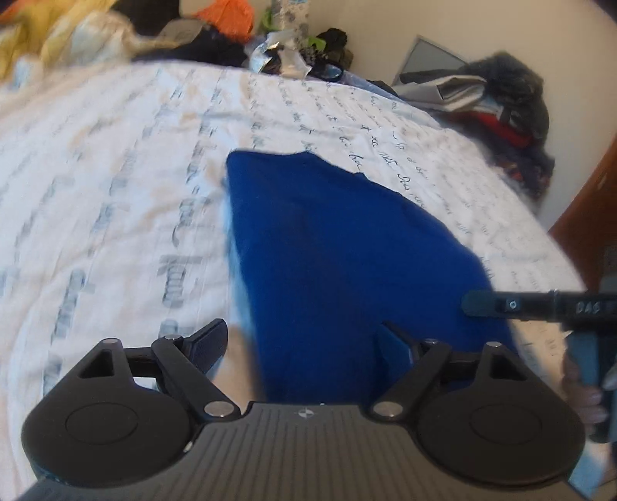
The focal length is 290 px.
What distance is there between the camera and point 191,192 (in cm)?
21.7

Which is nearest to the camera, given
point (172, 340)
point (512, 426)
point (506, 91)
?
point (512, 426)

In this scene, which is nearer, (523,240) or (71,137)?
(71,137)

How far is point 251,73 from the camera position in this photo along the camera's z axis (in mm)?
551

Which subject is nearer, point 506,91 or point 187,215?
point 187,215

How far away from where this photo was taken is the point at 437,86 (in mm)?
1278

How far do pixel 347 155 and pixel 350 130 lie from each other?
0.108 meters

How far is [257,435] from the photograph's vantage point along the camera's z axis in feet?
0.166

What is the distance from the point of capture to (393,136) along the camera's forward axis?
497mm

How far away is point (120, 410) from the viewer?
0.049 m

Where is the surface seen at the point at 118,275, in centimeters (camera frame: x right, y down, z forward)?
(-11.4, 1.1, 14.9)

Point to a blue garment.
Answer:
(339,262)

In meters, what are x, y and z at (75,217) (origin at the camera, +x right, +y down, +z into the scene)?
(-0.170, -0.030, 0.162)

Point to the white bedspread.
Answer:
[116,185]

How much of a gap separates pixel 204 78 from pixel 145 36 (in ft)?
1.414

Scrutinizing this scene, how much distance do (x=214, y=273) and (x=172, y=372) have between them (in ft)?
0.341

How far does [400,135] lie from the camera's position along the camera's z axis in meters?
0.519

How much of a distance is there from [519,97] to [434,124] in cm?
112.6

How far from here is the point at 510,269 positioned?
319mm
